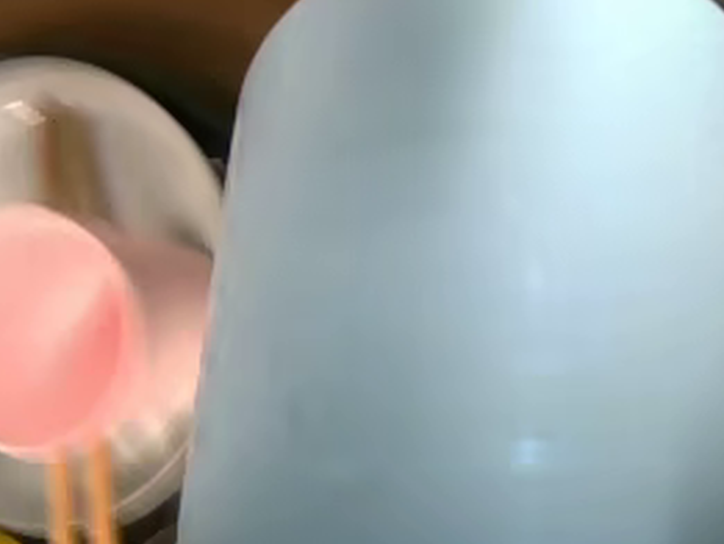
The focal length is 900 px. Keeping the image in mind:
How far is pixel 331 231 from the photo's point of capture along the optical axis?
8.0cm

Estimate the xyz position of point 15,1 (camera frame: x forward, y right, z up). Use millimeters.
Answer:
(427, -153, 122)

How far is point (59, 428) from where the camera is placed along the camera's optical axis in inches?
11.75

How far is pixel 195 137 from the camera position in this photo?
0.367m

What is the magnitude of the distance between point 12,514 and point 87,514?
0.138ft

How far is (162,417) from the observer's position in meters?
0.379

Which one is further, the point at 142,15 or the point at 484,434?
the point at 142,15

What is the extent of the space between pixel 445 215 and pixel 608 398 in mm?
20

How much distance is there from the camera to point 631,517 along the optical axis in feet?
0.214

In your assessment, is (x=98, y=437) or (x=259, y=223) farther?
(x=98, y=437)

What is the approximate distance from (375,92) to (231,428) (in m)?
0.033

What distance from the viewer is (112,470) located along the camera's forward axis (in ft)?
1.237

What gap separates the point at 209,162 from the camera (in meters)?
0.365

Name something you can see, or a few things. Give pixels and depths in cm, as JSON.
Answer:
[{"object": "light blue cup", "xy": [506, 340], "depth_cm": 7.0}]

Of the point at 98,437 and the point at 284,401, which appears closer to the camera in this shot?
the point at 284,401

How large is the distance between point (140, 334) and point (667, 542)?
9.51 inches

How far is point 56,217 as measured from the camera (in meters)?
0.296

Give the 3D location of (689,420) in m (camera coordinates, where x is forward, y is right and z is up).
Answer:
(0.069, 0.026, -0.012)
